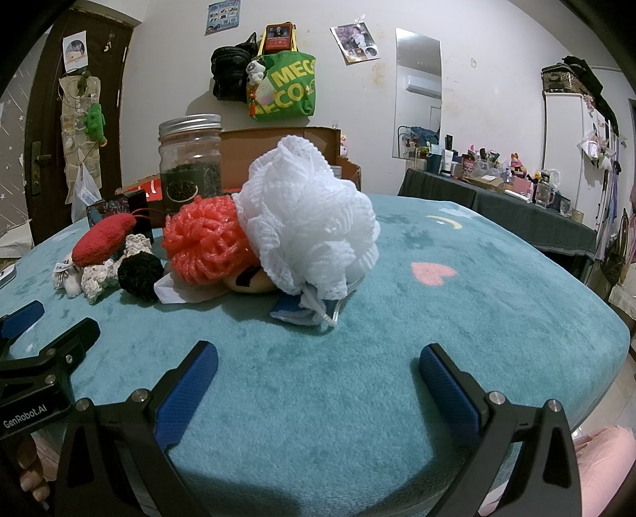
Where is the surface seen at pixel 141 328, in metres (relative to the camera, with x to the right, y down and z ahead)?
(-0.109, 0.032, 0.118)

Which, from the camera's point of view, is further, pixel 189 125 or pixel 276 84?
pixel 276 84

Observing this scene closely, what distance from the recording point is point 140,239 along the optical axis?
172mm

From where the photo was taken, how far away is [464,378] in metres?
0.074

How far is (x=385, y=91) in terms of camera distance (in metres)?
1.024

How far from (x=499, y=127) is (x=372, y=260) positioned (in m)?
1.812

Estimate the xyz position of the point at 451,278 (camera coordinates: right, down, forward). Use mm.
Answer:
(114, 2, 187)

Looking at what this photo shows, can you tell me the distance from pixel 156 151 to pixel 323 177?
1.595 metres

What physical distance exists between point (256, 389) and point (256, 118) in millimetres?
1261

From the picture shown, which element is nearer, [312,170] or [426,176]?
[312,170]

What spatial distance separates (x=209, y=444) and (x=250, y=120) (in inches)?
55.35

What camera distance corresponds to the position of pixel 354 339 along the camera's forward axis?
4.93 inches

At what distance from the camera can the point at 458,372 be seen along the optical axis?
3.09 inches

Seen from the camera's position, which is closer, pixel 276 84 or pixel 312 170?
pixel 312 170

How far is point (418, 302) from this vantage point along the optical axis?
0.156 meters

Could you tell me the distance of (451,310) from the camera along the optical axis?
14.7cm

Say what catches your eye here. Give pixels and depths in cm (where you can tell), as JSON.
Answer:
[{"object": "plush star-patterned blanket", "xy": [437, 318], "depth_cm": 14.0}, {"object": "wall", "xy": [357, 99], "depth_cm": 105.4}, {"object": "cluttered dresser", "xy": [497, 175], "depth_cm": 94.1}, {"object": "coral mesh pouf", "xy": [205, 243]}, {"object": "mirror", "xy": [417, 92]}]

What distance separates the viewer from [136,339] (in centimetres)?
10.9
